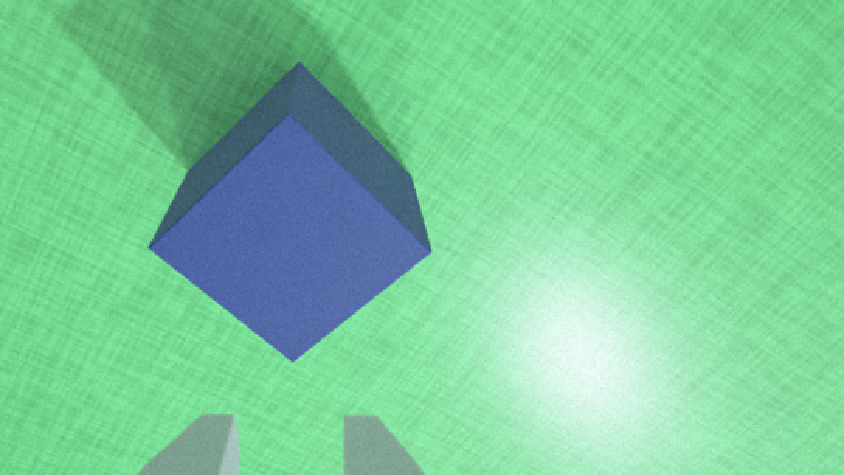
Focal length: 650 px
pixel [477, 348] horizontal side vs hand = right
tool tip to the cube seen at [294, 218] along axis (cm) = 6.9
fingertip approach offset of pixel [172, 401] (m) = 0.122
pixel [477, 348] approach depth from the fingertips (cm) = 12.5
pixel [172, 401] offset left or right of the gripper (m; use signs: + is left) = 0.063
